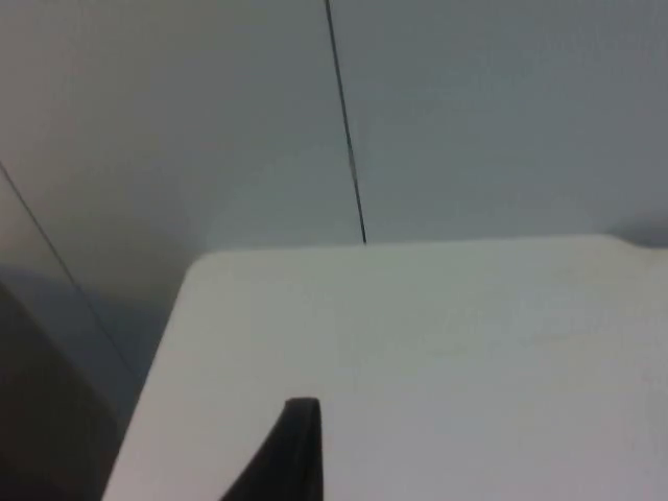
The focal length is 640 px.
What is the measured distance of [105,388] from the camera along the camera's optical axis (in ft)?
3.545

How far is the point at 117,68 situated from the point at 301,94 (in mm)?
179

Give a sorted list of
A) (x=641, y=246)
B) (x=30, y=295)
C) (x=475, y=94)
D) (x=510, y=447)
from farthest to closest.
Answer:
(x=30, y=295) > (x=641, y=246) > (x=475, y=94) > (x=510, y=447)

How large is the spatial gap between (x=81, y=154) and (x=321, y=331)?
327 millimetres

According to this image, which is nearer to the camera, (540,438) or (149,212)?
(540,438)

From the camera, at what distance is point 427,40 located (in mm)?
581

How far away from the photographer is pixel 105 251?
821 mm

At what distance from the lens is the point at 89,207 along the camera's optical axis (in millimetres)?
766

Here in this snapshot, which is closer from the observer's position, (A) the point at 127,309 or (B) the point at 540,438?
(B) the point at 540,438

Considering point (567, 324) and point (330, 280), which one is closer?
point (567, 324)

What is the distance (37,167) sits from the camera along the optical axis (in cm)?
72.6

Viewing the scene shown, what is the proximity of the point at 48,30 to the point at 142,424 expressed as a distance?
38.0 centimetres

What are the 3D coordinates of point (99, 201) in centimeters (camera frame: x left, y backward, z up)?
(28.0, -75.8, 7.1)

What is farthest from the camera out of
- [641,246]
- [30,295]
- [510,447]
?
[30,295]

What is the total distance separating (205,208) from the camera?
75.2 cm

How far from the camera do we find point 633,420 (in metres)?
0.555

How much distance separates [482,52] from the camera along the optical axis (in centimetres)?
58.6

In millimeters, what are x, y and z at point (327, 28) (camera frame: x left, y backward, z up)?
(10, -579, 210)

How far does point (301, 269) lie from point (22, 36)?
1.208ft

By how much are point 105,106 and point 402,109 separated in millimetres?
302

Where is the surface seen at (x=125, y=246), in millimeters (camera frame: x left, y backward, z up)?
(268, -813, 19)

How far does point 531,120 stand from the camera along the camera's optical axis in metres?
0.636

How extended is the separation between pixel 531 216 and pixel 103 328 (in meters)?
0.625
